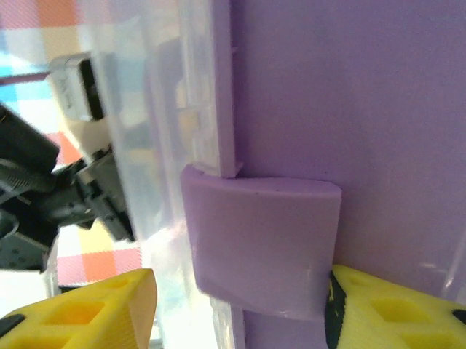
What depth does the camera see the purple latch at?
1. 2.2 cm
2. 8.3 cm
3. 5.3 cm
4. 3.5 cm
2
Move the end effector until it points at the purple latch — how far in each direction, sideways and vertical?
Right: 0.8 cm; up: 1.9 cm.
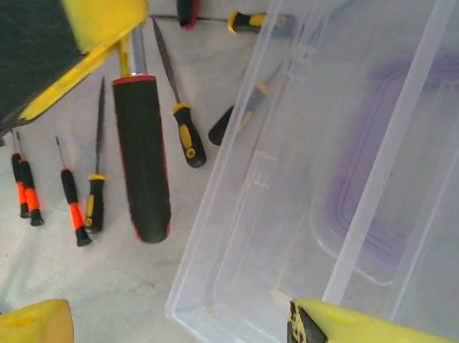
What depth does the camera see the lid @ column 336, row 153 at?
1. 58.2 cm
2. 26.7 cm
2
